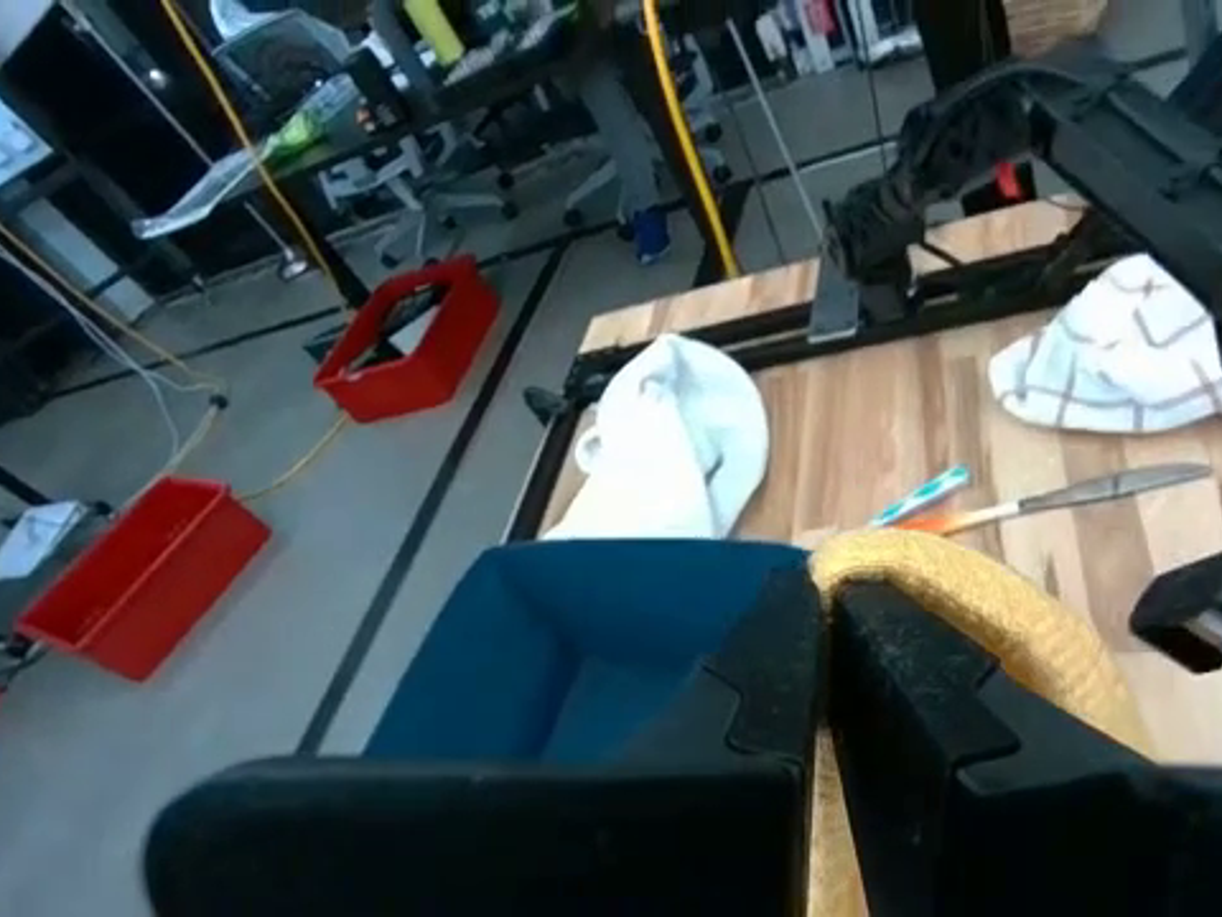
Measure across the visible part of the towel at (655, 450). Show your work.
Actual span ≈ 16.0 cm
Endpoints: (592, 429), (756, 485)
Span in pixels = √((756 - 592)² + (485 - 429)²) = 173 px
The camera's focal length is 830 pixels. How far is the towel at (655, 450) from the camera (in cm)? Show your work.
Depth = focal length × actual span / span in pixels = 830 × 16.0 / 173 = 76.8 cm
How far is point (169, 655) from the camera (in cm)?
224.0
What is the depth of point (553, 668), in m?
0.650
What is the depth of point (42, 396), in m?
3.739
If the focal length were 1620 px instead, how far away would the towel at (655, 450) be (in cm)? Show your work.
Depth = focal length × actual span / span in pixels = 1620 × 16.0 / 173 = 149.8 cm
